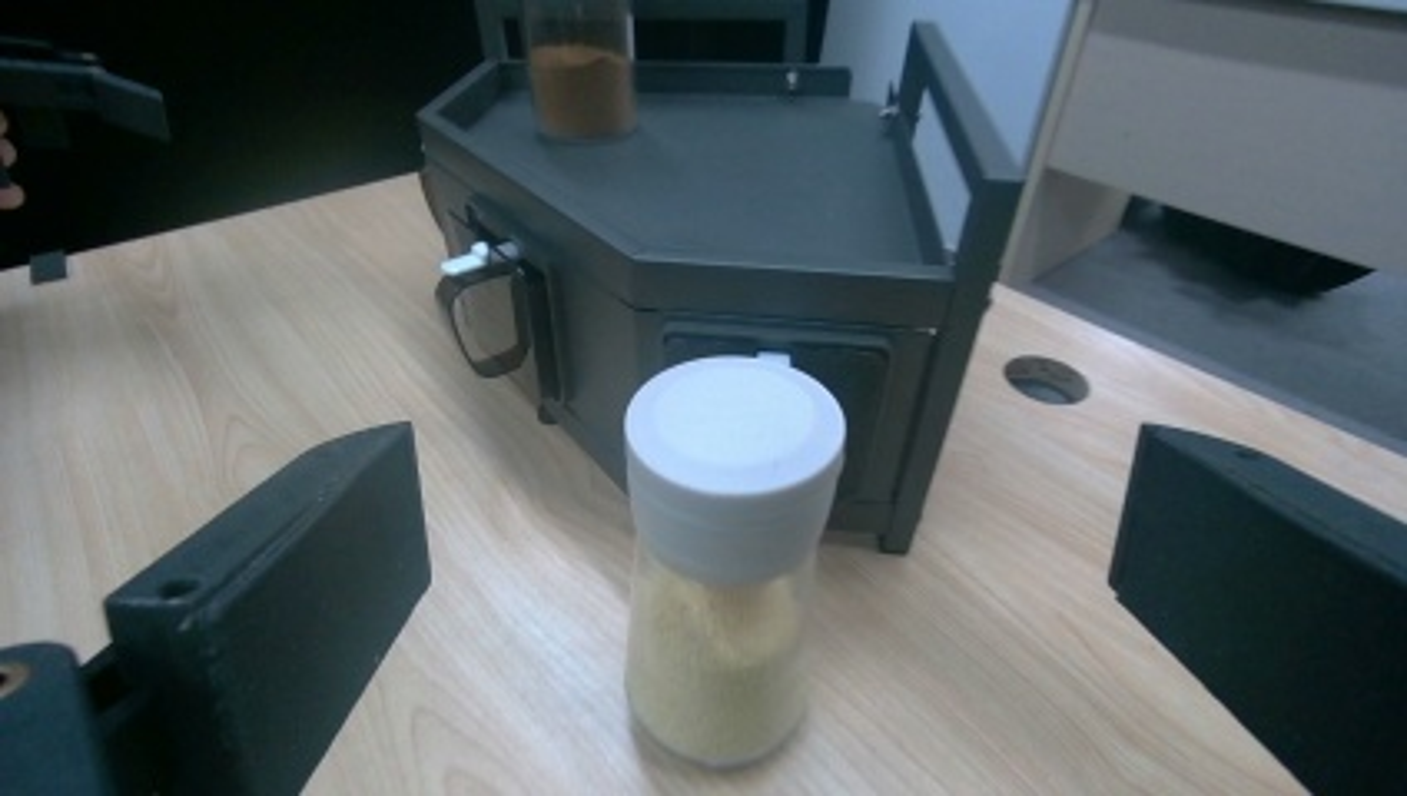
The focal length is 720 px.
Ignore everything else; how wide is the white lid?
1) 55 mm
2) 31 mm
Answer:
1) 55 mm
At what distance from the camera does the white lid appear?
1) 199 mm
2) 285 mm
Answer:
1) 199 mm
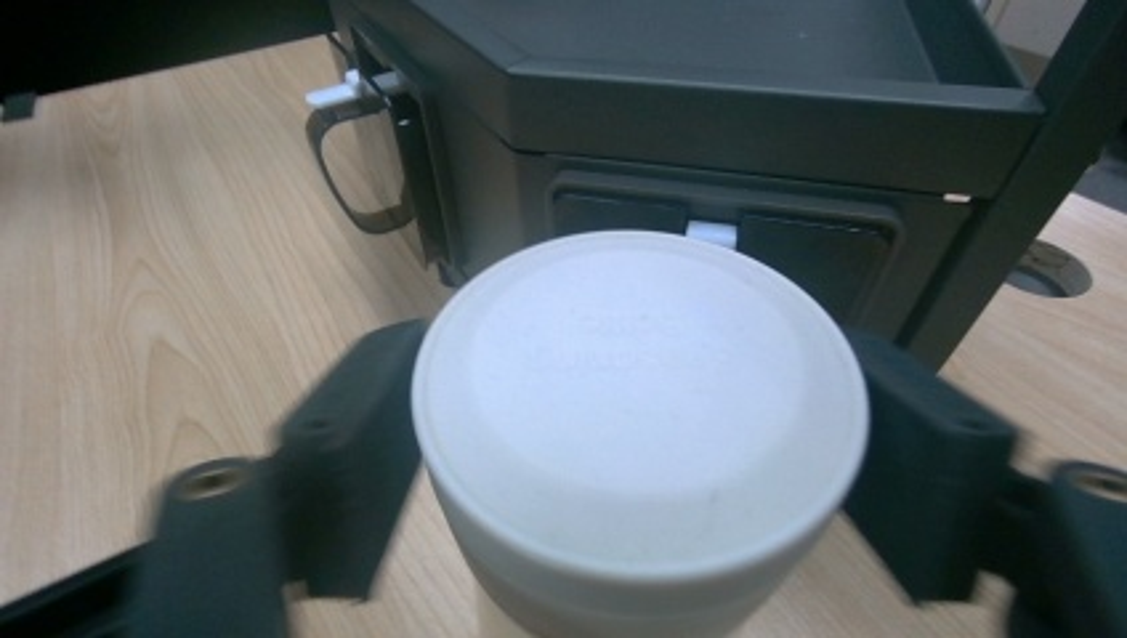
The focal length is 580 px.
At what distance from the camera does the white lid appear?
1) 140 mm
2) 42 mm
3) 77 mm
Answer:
3) 77 mm
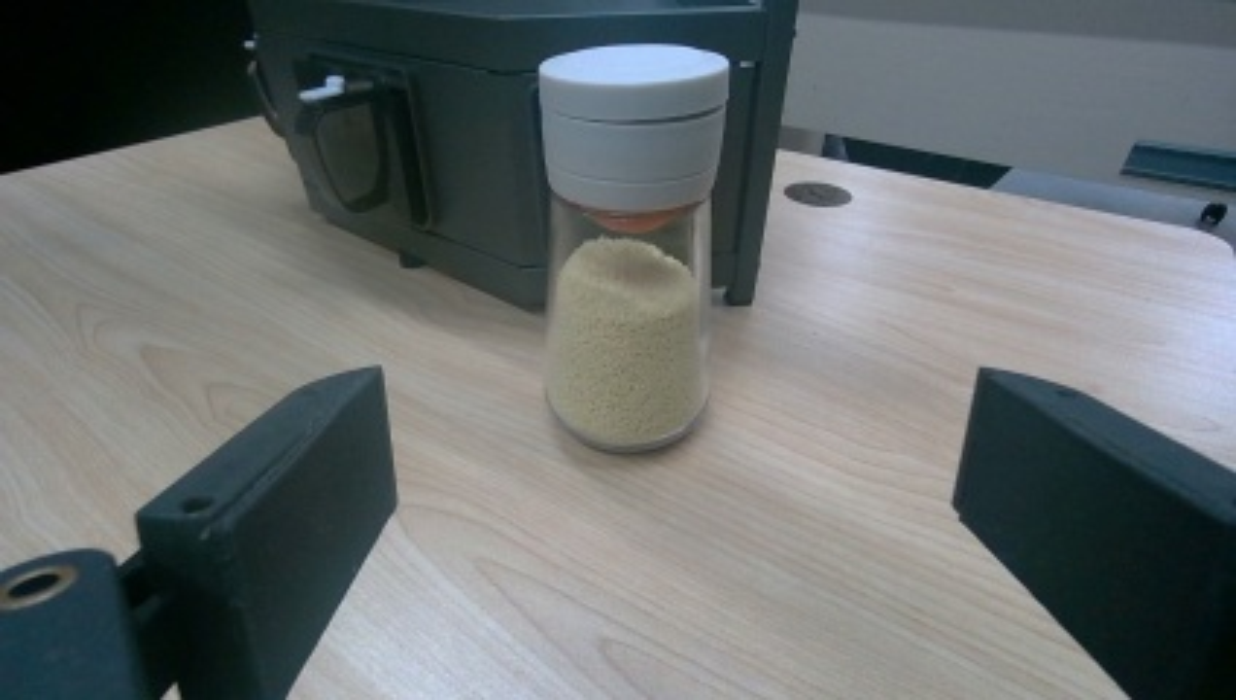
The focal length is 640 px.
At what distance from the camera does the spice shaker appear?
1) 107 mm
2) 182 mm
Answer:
2) 182 mm
